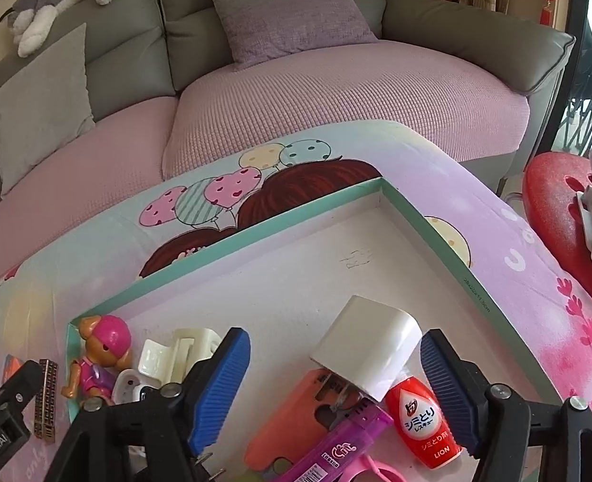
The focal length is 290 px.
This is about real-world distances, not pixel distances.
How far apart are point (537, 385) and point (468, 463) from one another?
0.199 ft

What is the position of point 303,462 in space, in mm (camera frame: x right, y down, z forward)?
(0, 104, 109)

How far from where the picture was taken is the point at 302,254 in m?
0.22

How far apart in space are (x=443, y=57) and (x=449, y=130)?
0.28 metres

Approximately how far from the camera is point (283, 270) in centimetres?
21.1

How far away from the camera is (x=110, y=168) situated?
1.406 feet

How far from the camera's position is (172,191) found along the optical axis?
1.047 ft

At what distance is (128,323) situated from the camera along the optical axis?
20.5 centimetres

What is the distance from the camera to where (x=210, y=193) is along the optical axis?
0.29 metres

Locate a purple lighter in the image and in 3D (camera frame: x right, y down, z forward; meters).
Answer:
[322,461], at (0.009, 0.101, 0.107)

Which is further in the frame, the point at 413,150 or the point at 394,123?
the point at 394,123

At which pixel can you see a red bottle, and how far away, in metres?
[422,417], 0.116 metres

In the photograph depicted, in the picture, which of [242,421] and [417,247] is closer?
[242,421]

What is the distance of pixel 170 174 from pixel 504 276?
441mm

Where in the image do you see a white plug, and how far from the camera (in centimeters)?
[366,351], 11.9 centimeters

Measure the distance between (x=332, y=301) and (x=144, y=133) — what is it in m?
0.54

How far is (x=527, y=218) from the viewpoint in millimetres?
233

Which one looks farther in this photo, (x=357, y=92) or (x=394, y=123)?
(x=357, y=92)

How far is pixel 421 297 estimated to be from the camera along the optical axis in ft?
0.59

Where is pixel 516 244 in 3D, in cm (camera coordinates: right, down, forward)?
(17.8, 0.1, 18.9)
